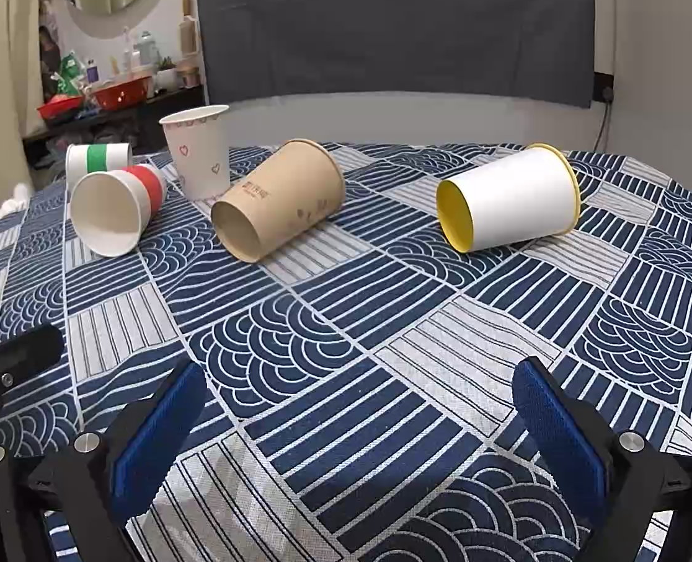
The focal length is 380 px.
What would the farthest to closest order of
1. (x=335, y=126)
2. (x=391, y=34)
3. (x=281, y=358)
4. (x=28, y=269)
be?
(x=335, y=126) → (x=391, y=34) → (x=28, y=269) → (x=281, y=358)

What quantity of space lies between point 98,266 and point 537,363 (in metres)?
0.32

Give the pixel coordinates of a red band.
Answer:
[151, 186]

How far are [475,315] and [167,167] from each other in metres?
0.46

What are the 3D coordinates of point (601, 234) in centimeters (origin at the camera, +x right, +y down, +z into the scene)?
(21.8, -3.6, 27.1)

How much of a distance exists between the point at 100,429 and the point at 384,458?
132mm

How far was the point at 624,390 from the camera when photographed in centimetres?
14.8

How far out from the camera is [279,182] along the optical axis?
249 mm

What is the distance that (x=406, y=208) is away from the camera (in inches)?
12.76

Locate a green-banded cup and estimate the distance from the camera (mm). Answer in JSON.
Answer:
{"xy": [98, 158], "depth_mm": 404}

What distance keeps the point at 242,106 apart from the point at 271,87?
0.389 feet

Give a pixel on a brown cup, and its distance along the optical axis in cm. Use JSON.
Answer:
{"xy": [278, 205], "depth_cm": 24.5}

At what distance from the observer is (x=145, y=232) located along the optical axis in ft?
1.04

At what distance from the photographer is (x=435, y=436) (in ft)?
0.48

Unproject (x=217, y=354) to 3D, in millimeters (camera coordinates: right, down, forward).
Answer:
(-68, 40, 192)

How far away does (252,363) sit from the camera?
18.6cm

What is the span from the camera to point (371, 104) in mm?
973

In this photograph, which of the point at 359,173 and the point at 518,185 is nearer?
the point at 518,185

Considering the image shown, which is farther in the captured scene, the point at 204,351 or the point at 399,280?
the point at 399,280

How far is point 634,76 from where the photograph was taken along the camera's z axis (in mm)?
665
